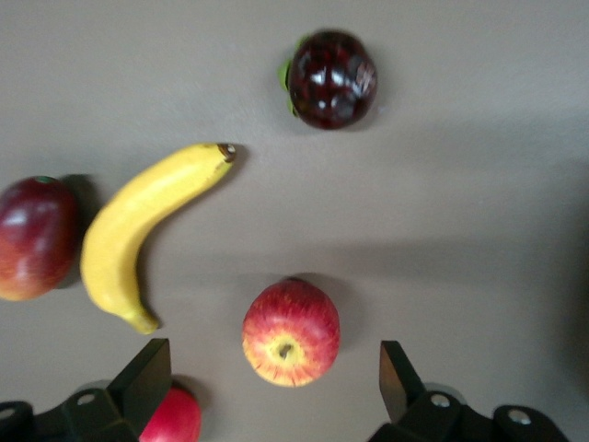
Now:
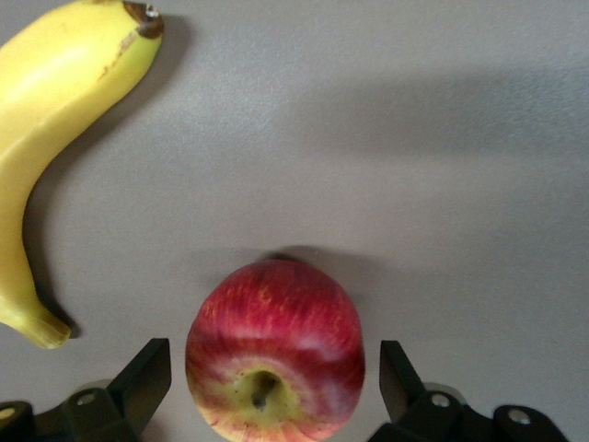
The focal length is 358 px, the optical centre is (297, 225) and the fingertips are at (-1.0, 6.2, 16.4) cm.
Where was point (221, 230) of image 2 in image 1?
[258, 263]
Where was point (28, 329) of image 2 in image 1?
[133, 322]
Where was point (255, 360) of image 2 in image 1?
[282, 332]
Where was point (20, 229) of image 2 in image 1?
[136, 262]
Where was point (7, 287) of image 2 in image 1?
[128, 296]
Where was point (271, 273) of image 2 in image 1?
[290, 287]
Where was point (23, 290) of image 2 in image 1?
[132, 298]
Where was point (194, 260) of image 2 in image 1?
[240, 280]
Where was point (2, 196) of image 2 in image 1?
[129, 246]
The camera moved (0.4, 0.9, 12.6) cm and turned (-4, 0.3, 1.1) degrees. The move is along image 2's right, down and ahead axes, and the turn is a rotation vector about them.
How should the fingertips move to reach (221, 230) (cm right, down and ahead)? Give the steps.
Same point in image 1: (258, 263)
Lens distortion: small
Without the rotation = (258, 263) rotated by (4, -0.3, -1.1) degrees = (257, 239)
Disparity in x = 257 − 221 = 36 px
Pixels from centre = 257 − 297 = -40 px
Depth = (focal length × move right − pixels from centre × move ahead) / disparity = (358 × 0.4 − (-40) × 12.6) / 36 = (143.2 − (-504)) / 36 = 647.2 / 36 = 18.0 cm
Right of the camera = (x − centre x) × depth / focal length = (221 − 297) × 18.0 / 358 = -3.8 cm
Down from the camera = (y − centre y) × depth / focal length = (230 − 225) × 18.0 / 358 = 0.3 cm
From the fingertips = (right, down, depth) − fingertips = (-3.8, 0.3, 18.0) − (-1.0, 6.2, 16.4) = (-2.8, -5.9, 1.6) cm
If I closed now, would that point be between the fingertips? no
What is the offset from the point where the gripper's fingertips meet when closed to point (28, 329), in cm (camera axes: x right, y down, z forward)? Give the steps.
Same point in image 1: (133, 322)
Lens distortion: small
Without the rotation = (133, 322) rotated by (4, -0.3, -1.1) degrees = (135, 299)
Disparity in x = 135 − 28 = 107 px
Pixels from centre = 135 − 297 = -162 px
Depth = (focal length × move right − pixels from centre × move ahead) / disparity = (358 × 0.4 − (-162) × 12.6) / 107 = (143.2 − (-2041.2)) / 107 = 2184.4 / 107 = 20.4 cm
Right of the camera ≈ -15.5 cm
Down from the camera ≈ 6.0 cm
From the fingertips = (right, down, depth) − fingertips = (-15.5, 6.0, 20.4) − (-1.0, 6.2, 16.4) = (-14.5, -0.2, 4.0) cm
If I closed now, would that point be between the fingertips? no
